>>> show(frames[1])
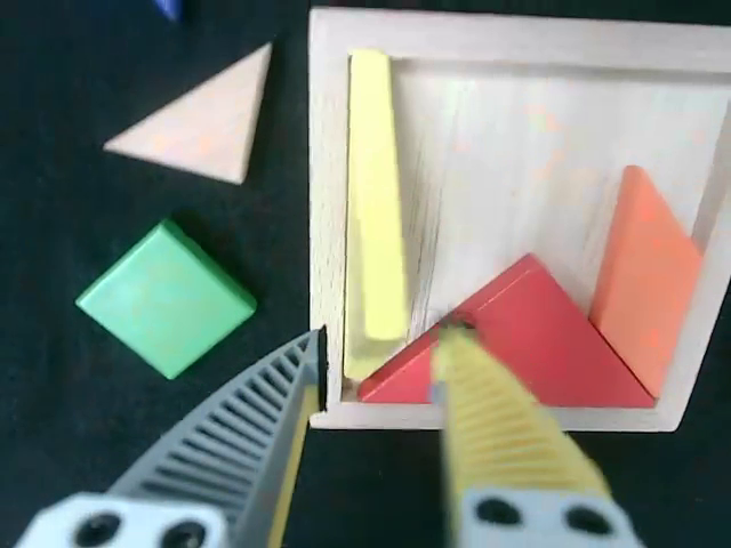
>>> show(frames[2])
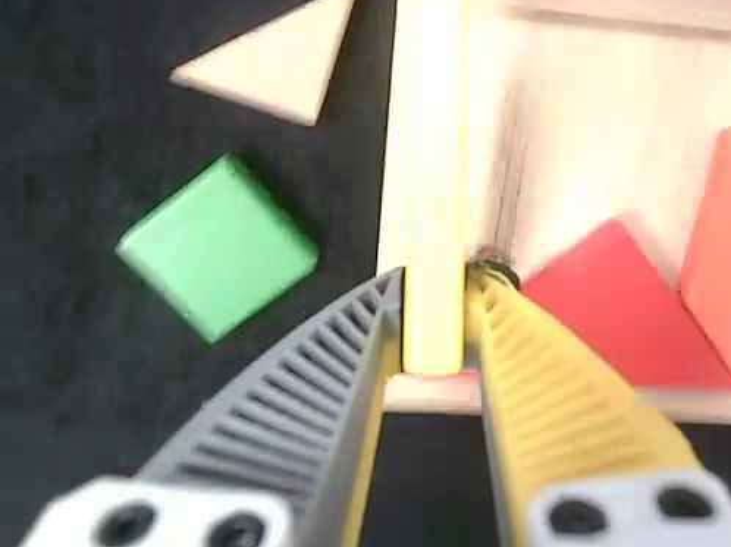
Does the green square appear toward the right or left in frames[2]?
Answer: left
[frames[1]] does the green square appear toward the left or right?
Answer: left
